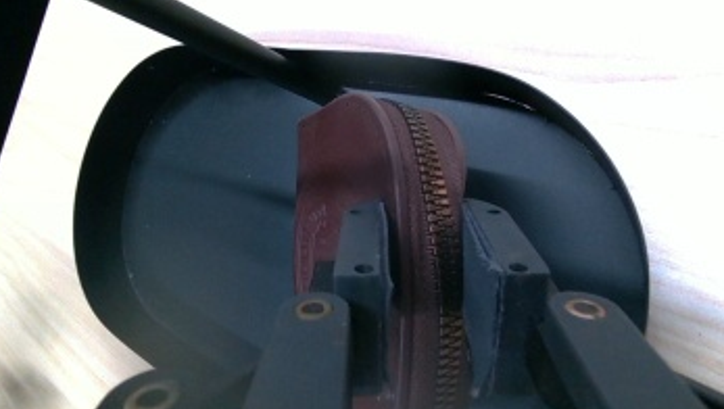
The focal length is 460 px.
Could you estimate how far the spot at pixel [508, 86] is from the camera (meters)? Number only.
0.157

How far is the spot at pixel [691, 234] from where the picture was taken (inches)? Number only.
5.1

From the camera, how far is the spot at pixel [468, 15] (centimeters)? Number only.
18.1

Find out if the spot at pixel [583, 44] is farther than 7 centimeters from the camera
yes

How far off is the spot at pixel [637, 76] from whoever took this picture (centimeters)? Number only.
14.4

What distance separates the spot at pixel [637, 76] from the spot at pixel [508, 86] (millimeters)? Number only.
41

